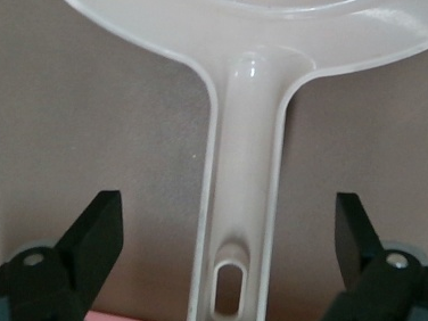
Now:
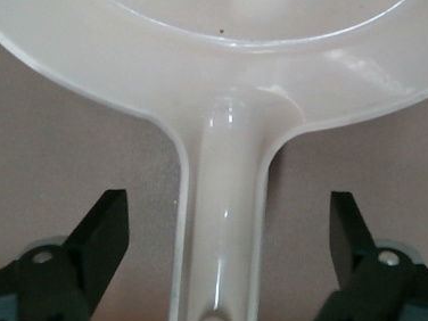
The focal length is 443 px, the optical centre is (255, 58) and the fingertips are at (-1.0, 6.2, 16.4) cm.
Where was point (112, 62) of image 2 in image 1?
[148, 18]
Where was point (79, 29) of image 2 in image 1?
out of view
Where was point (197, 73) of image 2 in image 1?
[221, 33]
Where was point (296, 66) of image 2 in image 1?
[309, 29]
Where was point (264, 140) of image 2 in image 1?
[282, 86]
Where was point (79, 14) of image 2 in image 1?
out of view
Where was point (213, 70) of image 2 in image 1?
[236, 30]
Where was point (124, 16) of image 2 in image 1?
out of view
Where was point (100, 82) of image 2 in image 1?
[140, 33]
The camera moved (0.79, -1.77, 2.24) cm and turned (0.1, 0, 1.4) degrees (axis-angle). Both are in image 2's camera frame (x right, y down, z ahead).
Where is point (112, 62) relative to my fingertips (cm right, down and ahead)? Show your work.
Match in image 1: (148, 18)
Lens distortion: small
Without the rotation = (148, 18) rotated by (-0.1, 0, -1.4) degrees = (147, 21)
Shift in y = 21 - 62 = -41 px
Pixels from centre = 21 - 58 = -37 px
Depth = (focal length * move down - pixels from centre * move ahead) / shift = (443 * (-1.77) - (-37) * 2.24) / (-41) = (-784.11 - (-82.88)) / (-41) = -701.23 / (-41) = 17.1 cm
Right of the camera = (x - centre x) * depth / focal length = (112 - 255) * 17.1 / 443 = -5.5 cm
Down from the camera = (y - centre y) * depth / focal length = (62 - 58) * 17.1 / 443 = 0.2 cm
Offset = (right, down, depth) - fingertips = (-5.5, 0.2, 17.1) - (-1.0, 6.2, 16.4) = (-4.5, -6.0, 0.7) cm
Would closing now pinch that exact spot? no
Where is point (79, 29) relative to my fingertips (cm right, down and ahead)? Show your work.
Match in image 1: out of view, so can't triangulate
Depth ≈ 17.1 cm
Right of the camera = (x - centre x) * depth / focal length = (79 - 255) * 17.1 / 443 = -6.8 cm
Down from the camera = (y - centre y) * depth / focal length = (29 - 58) * 17.1 / 443 = -1.1 cm
Offset = (right, down, depth) - fingertips = (-6.8, -1.1, 17.1) - (-1.0, 6.2, 16.4) = (-5.8, -7.3, 0.7) cm
Would closing now pinch that exact spot? no
